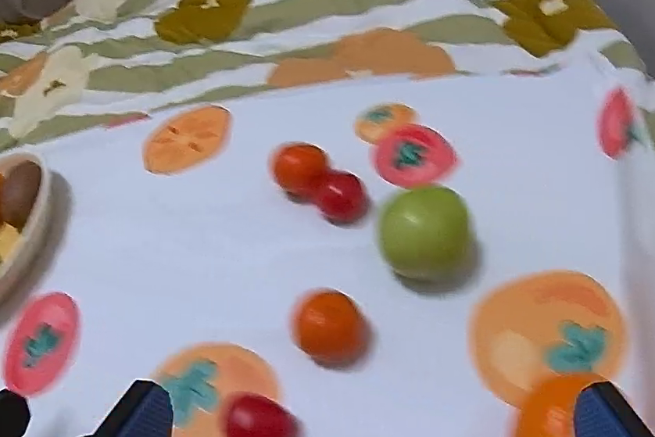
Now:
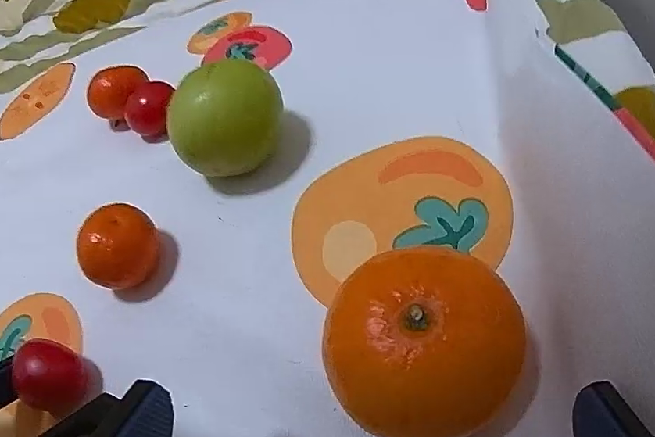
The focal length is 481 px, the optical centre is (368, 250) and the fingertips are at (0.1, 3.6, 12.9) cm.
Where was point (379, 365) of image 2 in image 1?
out of view
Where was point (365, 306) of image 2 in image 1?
[555, 414]
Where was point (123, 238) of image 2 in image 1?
[342, 324]
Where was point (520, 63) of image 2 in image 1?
[653, 244]
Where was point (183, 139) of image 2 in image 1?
[390, 246]
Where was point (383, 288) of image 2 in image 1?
[562, 399]
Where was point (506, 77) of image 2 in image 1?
[637, 242]
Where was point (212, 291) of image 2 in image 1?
[408, 373]
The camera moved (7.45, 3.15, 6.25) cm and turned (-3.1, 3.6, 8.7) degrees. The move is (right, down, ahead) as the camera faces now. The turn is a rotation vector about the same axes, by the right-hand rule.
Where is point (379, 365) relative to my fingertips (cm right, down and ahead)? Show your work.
Same point in image 1: out of view, so can't triangulate
Estimated depth ≈ 11.8 cm
Right of the camera = (x - centre x) · depth / focal length = (379 - 368) · 11.8 / 481 = 0.3 cm
Down from the camera = (y - centre y) · depth / focal length = (365 - 250) · 11.8 / 481 = 2.8 cm
From the fingertips = (right, down, depth) - fingertips = (0.3, 2.8, 11.8) - (0.1, 3.6, 12.9) = (0.2, -0.8, -1.1) cm
Would the fingertips close on that exact spot? maybe
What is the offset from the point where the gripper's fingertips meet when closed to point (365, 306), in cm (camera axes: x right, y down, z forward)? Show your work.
Same point in image 1: (555, 414)
Lens distortion: too large to triangulate
Estimated depth ≈ 12.6 cm
Right of the camera = (x - centre x) · depth / focal length = (365 - 368) · 12.6 / 481 = -0.1 cm
Down from the camera = (y - centre y) · depth / focal length = (306 - 250) · 12.6 / 481 = 1.5 cm
From the fingertips = (right, down, depth) - fingertips = (-0.1, 1.5, 12.6) - (0.1, 3.6, 12.9) = (-0.2, -2.1, -0.3) cm
Would the fingertips close on that exact spot? no
